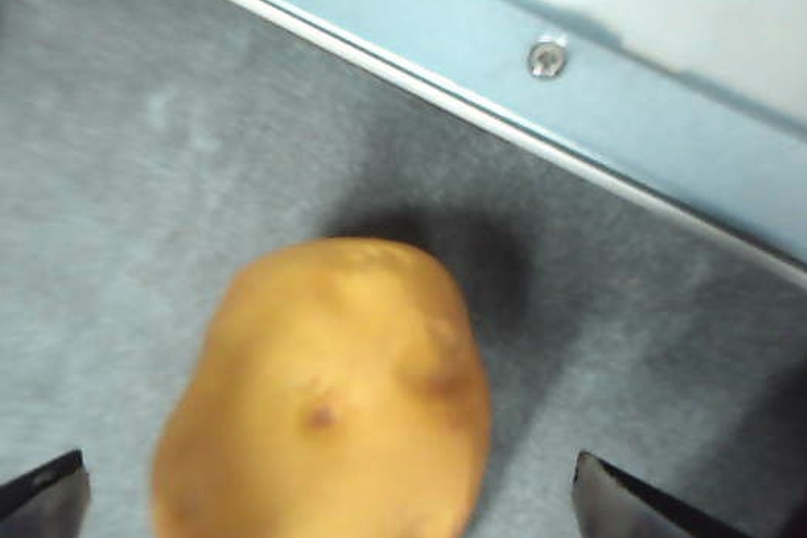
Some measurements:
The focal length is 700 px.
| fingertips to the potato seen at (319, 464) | 1.9 cm. |
